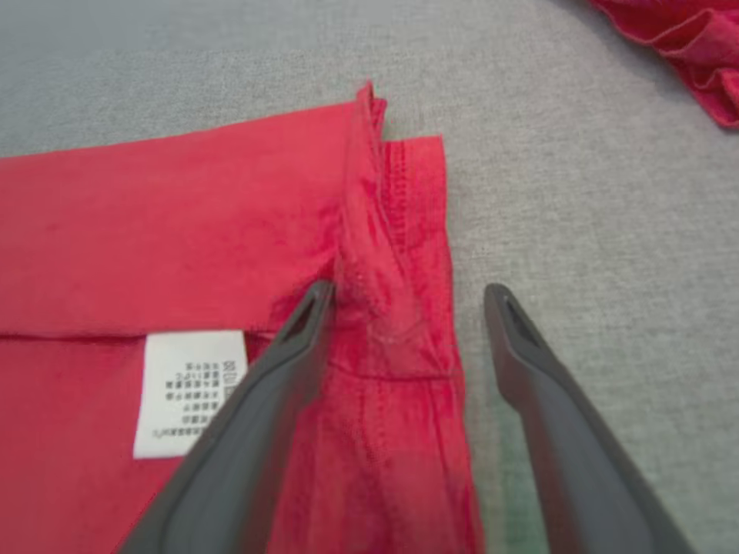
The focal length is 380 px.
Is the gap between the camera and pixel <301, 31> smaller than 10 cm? no
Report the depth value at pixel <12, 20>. Looks like 28.9 cm.
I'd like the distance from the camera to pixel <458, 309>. Somewhere near 10.7 cm.
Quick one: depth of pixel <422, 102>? Estimated at 15.0 cm.
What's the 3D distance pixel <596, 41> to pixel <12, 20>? It's about 39.9 cm.
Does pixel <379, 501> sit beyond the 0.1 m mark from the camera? no
